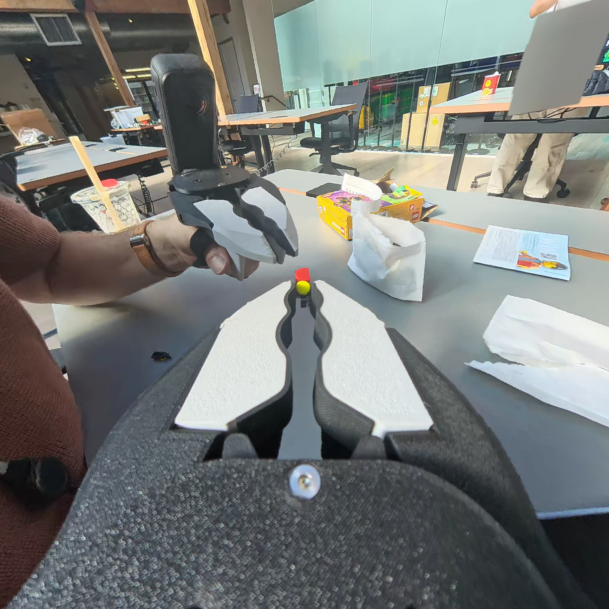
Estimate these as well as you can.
| camera range to the upright white bag at <387, 257> | 29.9 cm |
| the point at <22, 42> camera distance | 465.0 cm |
| 3D dist the yellow lego box at <336, 216> to the grey table at <515, 430> | 39.5 cm |
| Euclidean the printed leaflet at <522, 252>–the upright white bag at <387, 257> | 22.6 cm |
| Euclidean the point at <496, 283>–the point at <267, 231> | 30.5 cm |
